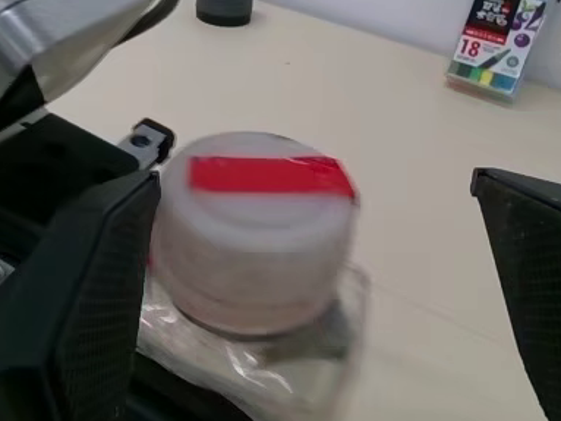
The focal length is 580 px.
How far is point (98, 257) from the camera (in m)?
0.071
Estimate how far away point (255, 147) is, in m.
0.121
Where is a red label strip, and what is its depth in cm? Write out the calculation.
Location: (229, 175)
Endpoints: (189, 170), (347, 178)
Apparent size = sqrt((347 - 189)**2 + (178 - 170)**2) = 158 px
Physical size ~ 3.1 cm
Distance = focal length * physical size / apparent size = 580 * 3.1 / 158 = 11.4 cm
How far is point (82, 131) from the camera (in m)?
0.152
